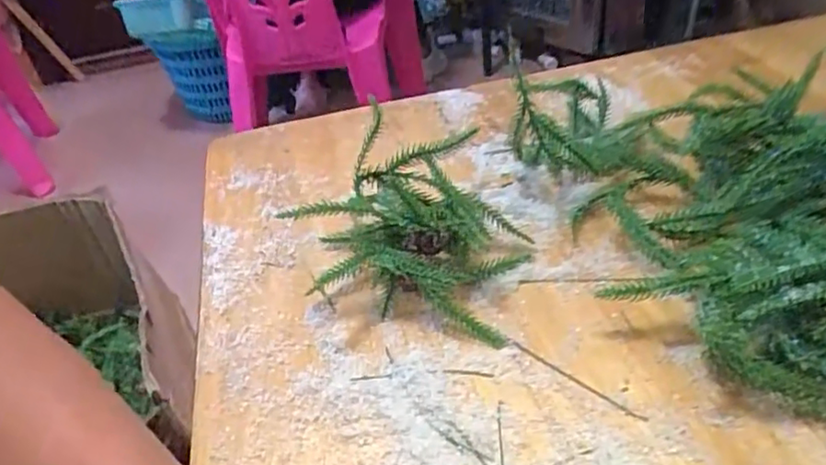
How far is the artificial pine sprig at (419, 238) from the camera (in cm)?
38.1
